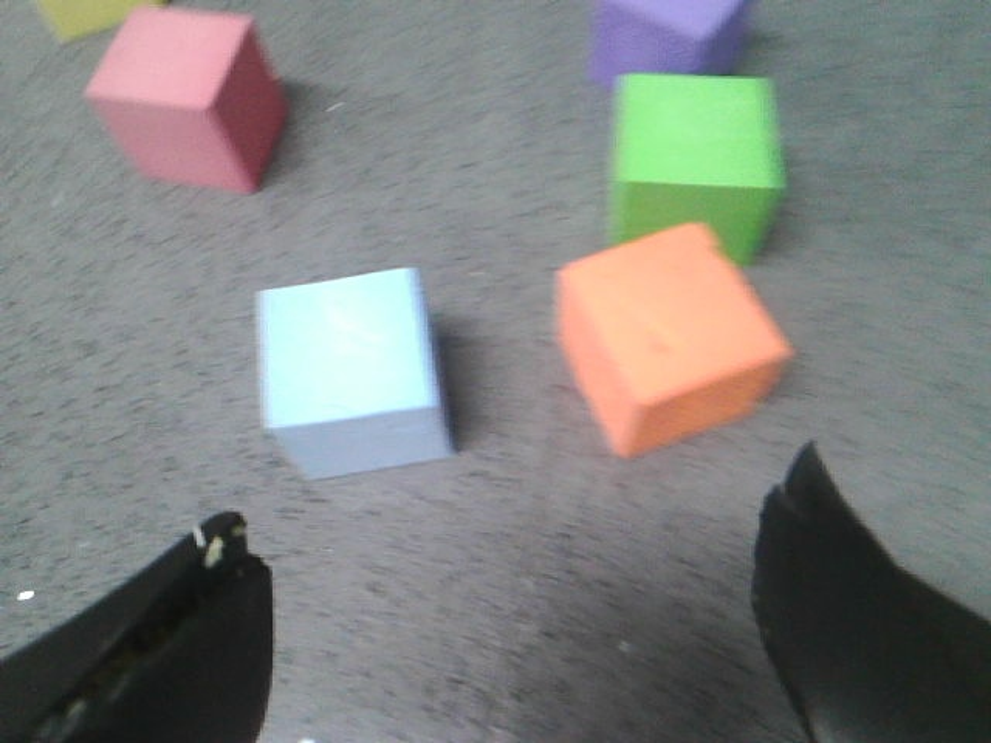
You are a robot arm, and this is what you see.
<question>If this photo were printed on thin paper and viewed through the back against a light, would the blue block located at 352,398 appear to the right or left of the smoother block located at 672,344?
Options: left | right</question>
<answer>right</answer>
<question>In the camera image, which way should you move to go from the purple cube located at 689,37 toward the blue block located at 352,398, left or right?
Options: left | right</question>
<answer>left</answer>
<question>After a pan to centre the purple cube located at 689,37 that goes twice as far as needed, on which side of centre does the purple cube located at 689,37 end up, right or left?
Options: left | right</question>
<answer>left</answer>
